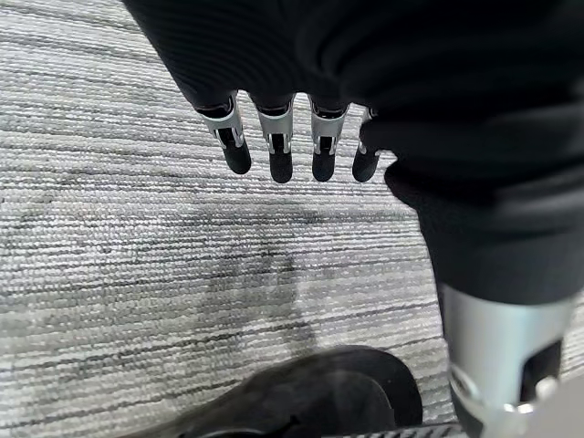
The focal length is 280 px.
Of the pair pixel x=545, y=307 and pixel x=292, y=235, the one farther out is pixel x=292, y=235.
The depth of pixel x=388, y=259 is 27.2 cm.
Along the camera's viewing axis, pixel x=204, y=69 is 8.1 cm out.
From pixel x=177, y=148 to pixel x=349, y=78 it is 22.0 cm.
The distance from the camera to pixel x=349, y=78 is 6.2 cm.
The distance from pixel x=203, y=97 to pixel x=204, y=69 is 2.3 cm.
Of pixel x=177, y=148 and pixel x=203, y=97, the more distant from the viewpoint is pixel x=177, y=148.
A string stretched from pixel x=292, y=235 to pixel x=545, y=307 would measure 20.1 cm.
